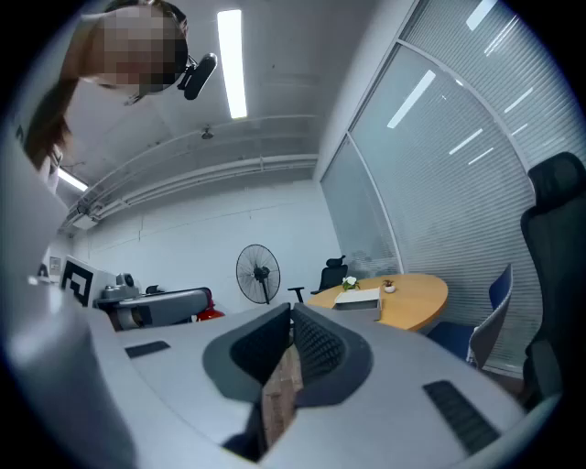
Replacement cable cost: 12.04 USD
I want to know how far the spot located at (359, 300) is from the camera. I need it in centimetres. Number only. 65
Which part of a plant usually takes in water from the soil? The roots usually take in water from the soil.
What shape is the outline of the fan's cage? The fan's cage has a round outline.
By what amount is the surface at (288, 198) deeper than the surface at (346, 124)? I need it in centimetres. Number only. 118
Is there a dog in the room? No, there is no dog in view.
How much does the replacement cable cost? 12.04 USD
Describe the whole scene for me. This is a wide fisheye view of an indoor office or workshop, with grey gripper jaws in the foreground. Behind them are a wooden table with small plants, some office chairs, a black fan against a white wall and large glass panels on the right. A person with a blurred face leans in at the top left under long ceiling lights.
